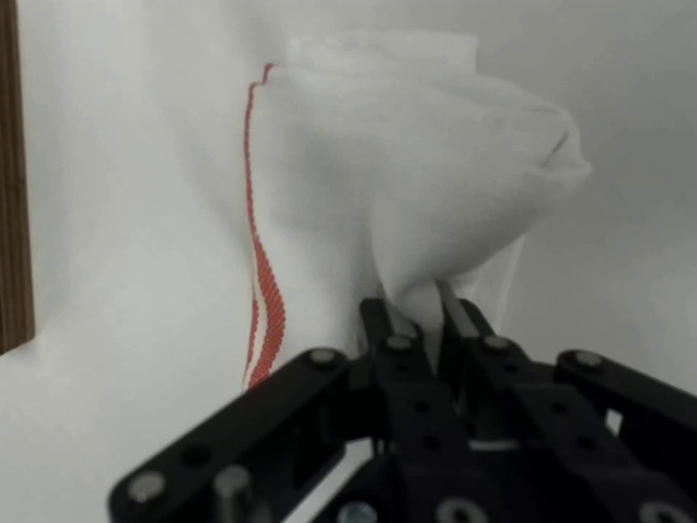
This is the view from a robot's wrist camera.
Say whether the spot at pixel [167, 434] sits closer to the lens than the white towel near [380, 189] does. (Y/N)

N.

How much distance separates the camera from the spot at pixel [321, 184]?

16.4 centimeters.

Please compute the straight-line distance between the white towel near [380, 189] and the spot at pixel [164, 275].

10.9 centimeters.

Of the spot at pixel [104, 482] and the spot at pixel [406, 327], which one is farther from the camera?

The spot at pixel [104, 482].

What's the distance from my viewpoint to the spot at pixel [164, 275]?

21.8 centimeters.

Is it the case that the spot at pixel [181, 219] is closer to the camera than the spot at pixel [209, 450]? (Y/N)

N.

